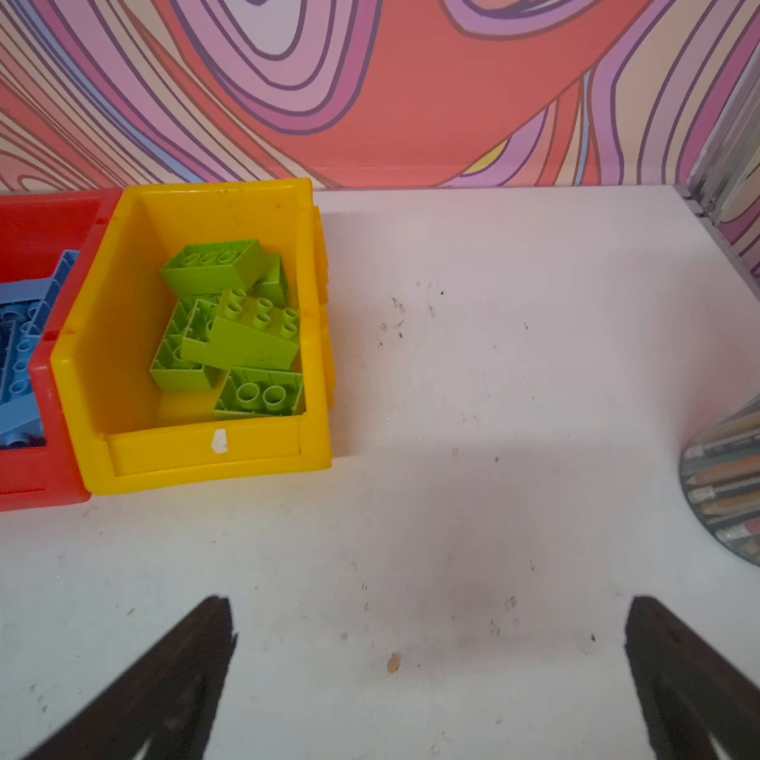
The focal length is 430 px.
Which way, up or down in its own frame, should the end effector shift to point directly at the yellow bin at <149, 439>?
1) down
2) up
1
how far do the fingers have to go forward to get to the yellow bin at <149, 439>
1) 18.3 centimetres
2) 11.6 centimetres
2
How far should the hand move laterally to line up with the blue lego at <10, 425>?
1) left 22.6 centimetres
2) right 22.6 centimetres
1
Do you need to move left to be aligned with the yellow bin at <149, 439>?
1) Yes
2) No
1
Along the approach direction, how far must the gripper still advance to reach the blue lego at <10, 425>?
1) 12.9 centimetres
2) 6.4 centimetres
1
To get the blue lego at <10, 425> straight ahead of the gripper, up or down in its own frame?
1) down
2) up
1
